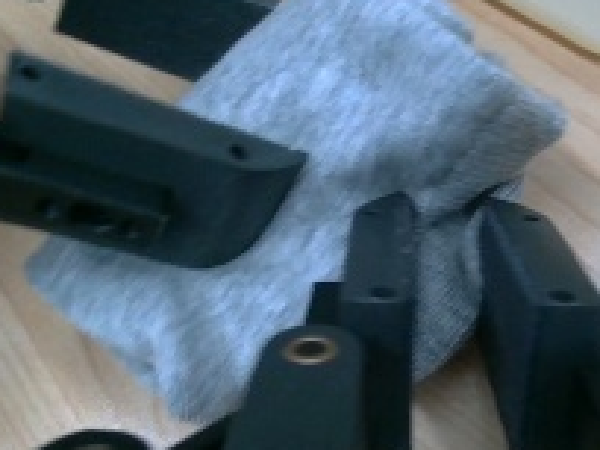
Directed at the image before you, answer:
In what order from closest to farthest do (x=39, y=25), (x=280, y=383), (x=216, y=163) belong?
(x=280, y=383), (x=216, y=163), (x=39, y=25)

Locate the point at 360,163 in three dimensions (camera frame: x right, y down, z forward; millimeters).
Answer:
(9, -9, 93)

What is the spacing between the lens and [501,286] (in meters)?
0.080

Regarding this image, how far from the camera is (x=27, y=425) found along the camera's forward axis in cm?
12.2

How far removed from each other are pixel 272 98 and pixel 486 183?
0.116 feet

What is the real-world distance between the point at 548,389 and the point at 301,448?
0.106 ft

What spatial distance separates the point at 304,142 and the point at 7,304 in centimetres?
7.6

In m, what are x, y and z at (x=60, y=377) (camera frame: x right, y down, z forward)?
(-0.044, 0.029, 0.125)

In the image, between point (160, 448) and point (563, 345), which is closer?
point (563, 345)

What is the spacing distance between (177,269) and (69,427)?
0.142 ft

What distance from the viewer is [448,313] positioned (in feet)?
0.289

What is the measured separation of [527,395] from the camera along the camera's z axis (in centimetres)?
7.0

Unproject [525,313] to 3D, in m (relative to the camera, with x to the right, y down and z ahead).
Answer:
(0.026, 0.010, 0.070)

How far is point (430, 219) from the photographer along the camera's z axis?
0.305 ft

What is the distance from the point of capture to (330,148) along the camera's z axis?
0.310 ft

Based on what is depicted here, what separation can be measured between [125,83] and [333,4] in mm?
74

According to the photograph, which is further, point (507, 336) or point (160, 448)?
point (160, 448)

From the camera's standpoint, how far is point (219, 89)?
10.3 centimetres

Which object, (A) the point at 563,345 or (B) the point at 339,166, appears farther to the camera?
(B) the point at 339,166

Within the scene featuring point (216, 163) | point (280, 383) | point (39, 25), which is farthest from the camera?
point (39, 25)

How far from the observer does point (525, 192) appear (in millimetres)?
116

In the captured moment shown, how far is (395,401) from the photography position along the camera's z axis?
71 mm
